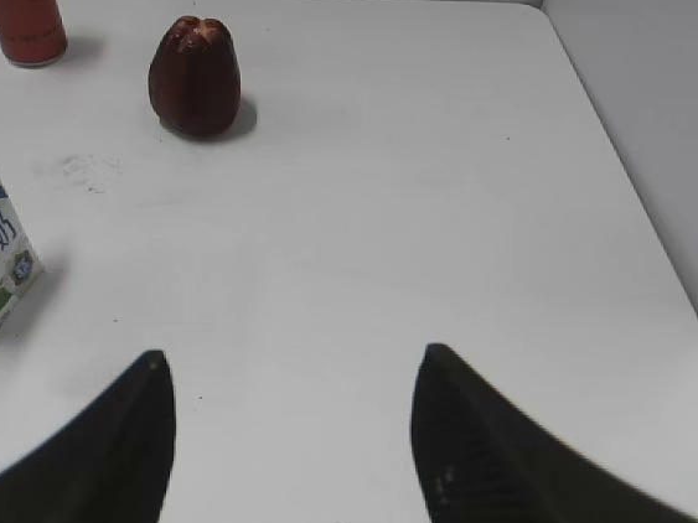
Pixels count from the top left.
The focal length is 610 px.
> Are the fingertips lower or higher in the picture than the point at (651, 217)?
lower
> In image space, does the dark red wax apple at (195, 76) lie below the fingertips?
no
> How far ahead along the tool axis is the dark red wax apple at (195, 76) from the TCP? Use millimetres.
312
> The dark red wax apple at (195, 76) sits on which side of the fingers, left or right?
left
